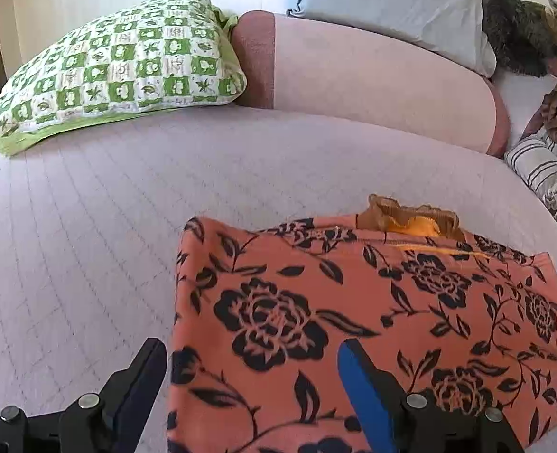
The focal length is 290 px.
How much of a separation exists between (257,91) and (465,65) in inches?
21.32

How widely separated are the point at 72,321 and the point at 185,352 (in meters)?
0.135

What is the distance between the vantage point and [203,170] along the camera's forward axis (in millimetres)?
383

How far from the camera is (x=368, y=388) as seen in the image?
8.2 cm

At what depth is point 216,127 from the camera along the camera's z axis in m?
0.479

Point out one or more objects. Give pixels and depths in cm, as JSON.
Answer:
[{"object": "pink bolster", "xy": [370, 78], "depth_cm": 54.6}, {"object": "green checked pillow", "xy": [119, 69], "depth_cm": 40.2}, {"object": "yellow-brown ruffle", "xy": [413, 221], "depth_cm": 33.5}, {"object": "pale quilted bed", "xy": [38, 249], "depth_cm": 26.0}]

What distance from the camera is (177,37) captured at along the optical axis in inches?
16.57

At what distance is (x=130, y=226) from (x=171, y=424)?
8.88 inches

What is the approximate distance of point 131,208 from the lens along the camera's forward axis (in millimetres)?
318

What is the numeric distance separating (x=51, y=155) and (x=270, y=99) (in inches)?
17.18

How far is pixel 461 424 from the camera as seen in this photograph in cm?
6.1

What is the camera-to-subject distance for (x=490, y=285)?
0.265 m

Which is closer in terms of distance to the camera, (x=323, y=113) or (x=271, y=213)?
(x=271, y=213)

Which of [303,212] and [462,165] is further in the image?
[462,165]

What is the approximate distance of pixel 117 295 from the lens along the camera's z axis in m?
0.236

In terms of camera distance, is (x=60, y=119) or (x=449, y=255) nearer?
(x=449, y=255)

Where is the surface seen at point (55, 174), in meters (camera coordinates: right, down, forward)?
(-0.341, -0.095, 0.359)

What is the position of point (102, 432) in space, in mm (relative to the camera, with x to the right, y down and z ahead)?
(-47, 55, 54)
